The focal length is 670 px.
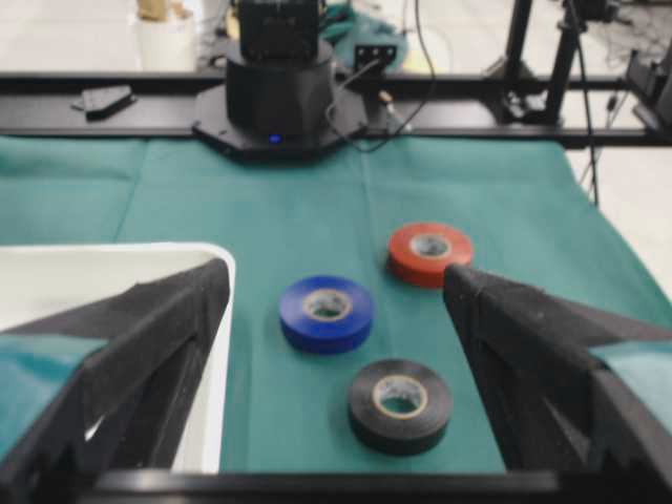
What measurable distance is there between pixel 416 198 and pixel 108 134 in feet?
1.198

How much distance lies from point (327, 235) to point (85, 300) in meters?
0.225

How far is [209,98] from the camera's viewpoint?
0.824 metres

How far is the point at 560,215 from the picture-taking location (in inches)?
26.81

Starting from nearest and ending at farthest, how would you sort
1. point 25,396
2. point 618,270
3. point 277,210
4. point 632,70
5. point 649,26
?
point 25,396, point 618,270, point 277,210, point 632,70, point 649,26

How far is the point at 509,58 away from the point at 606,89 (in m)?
0.153

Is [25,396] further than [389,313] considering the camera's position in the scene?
No

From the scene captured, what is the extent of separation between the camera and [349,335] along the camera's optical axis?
1.651ft

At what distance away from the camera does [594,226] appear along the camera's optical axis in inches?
26.29

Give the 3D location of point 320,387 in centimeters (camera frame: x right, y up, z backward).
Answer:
(-0.3, -10.1, -48.2)

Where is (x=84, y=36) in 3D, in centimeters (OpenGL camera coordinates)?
(-105.8, 93.1, -293.3)

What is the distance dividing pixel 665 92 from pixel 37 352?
90.8 centimetres

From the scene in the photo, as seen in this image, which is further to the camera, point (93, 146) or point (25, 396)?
point (93, 146)

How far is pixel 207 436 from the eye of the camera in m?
0.389

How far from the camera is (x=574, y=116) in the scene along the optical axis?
89.1 cm

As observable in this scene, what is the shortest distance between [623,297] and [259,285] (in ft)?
1.028

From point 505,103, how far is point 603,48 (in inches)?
103.69

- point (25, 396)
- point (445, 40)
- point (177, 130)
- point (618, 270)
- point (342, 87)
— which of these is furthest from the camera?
point (445, 40)

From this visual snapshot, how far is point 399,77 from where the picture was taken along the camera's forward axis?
3.014 feet

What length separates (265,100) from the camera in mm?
733

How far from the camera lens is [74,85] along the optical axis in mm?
885

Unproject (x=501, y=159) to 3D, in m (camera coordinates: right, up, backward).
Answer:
(0.205, 0.103, -0.776)

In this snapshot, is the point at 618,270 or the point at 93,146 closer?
the point at 618,270
